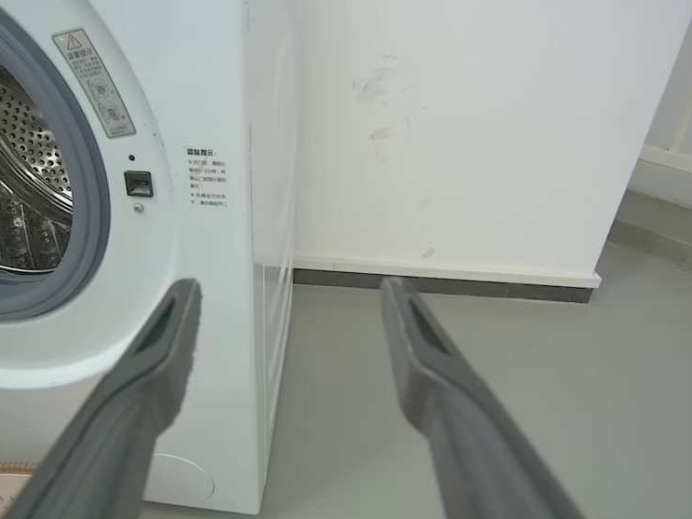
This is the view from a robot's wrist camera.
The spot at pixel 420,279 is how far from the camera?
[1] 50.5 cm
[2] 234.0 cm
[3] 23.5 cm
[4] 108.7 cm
[4] 108.7 cm
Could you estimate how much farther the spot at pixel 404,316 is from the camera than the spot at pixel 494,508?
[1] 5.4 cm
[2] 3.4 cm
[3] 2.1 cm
[2] 3.4 cm
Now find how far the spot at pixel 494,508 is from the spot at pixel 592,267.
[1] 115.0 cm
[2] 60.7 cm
[1] 115.0 cm
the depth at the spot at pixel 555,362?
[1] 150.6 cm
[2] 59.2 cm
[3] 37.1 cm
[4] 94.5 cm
[4] 94.5 cm
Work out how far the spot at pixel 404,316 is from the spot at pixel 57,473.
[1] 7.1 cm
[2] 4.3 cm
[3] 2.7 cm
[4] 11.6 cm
[1] 7.1 cm
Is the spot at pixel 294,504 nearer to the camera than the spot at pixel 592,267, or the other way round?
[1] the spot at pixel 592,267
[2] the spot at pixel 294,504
[2] the spot at pixel 294,504
